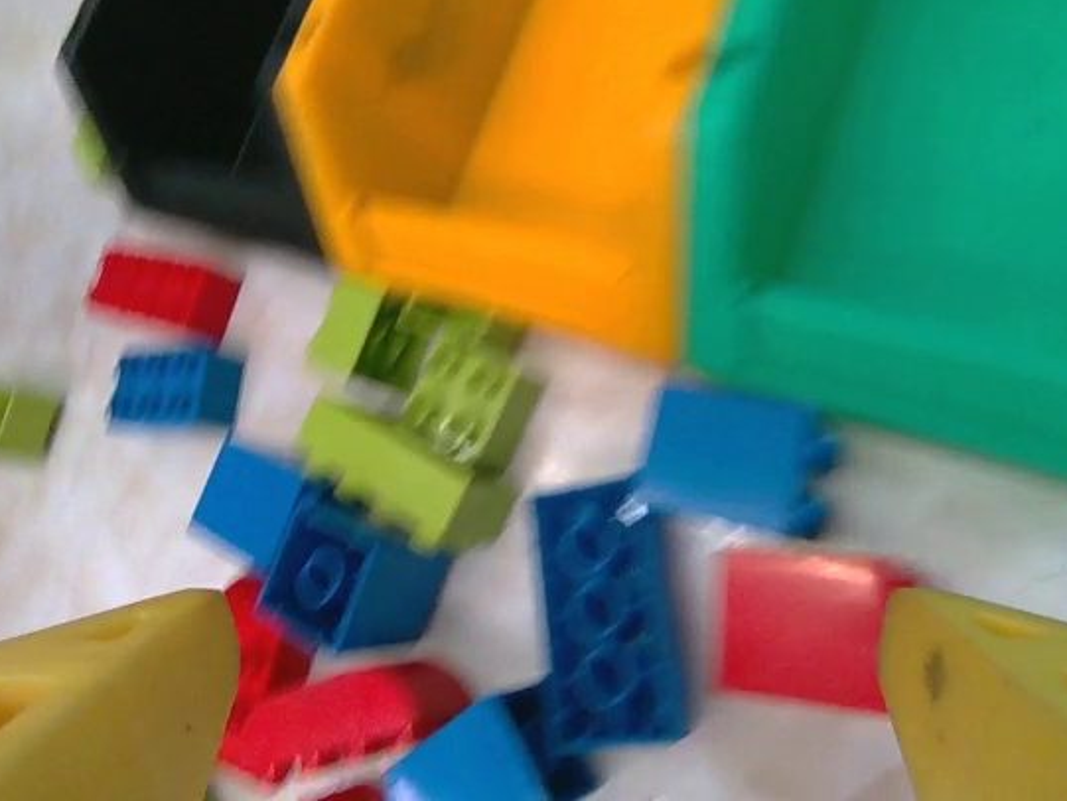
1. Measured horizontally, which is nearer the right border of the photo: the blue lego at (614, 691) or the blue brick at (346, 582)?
The blue lego
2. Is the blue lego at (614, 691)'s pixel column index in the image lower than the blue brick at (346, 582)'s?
No
